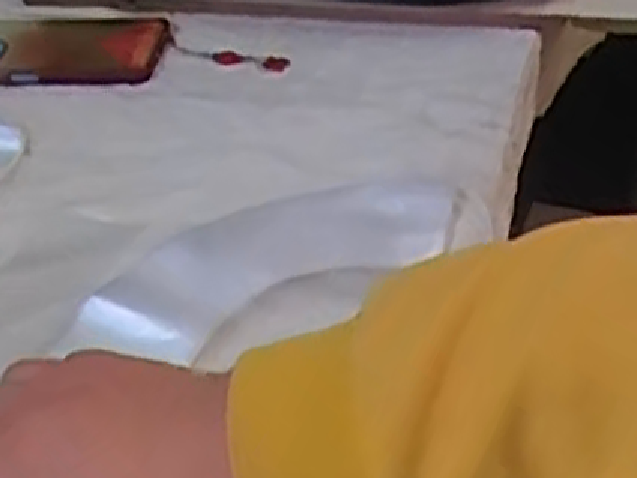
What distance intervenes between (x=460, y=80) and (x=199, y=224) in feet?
0.654

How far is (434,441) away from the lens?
0.326m

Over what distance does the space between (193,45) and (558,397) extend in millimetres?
476

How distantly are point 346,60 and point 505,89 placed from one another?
0.104 meters

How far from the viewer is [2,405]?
1.336ft

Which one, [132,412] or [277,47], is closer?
[132,412]

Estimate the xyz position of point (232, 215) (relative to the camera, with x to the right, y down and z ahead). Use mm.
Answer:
(-47, -13, 583)

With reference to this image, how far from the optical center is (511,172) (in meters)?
0.634

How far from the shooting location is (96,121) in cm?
67.2

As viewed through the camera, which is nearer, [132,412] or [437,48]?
[132,412]

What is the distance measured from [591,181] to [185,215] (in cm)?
46.9

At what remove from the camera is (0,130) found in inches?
25.62

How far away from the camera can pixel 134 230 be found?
0.577 m

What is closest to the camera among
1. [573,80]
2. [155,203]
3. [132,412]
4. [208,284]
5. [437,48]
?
[132,412]

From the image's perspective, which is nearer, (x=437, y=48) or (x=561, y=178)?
(x=437, y=48)

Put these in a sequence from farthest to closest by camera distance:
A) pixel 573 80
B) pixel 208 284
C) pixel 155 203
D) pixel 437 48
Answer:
1. pixel 573 80
2. pixel 437 48
3. pixel 155 203
4. pixel 208 284

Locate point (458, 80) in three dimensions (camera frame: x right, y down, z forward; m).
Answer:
(0.087, -0.098, 0.668)

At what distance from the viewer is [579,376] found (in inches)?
12.61

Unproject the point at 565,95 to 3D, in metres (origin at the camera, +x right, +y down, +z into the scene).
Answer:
(0.213, -0.124, 0.927)

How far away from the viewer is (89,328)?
52.0 centimetres

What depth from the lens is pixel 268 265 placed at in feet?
1.802

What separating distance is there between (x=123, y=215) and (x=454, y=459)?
1.035 ft

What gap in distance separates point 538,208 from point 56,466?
654mm
